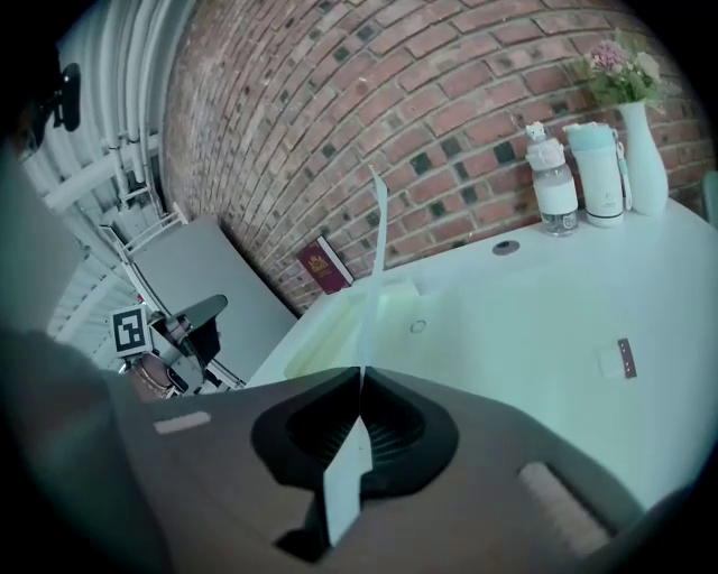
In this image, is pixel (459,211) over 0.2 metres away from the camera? yep
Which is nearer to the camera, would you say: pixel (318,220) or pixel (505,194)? pixel (505,194)
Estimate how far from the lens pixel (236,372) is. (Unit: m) 0.682 metres
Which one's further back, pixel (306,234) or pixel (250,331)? pixel (250,331)
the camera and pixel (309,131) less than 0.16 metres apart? nope
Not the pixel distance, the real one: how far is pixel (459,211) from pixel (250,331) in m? 1.038 metres
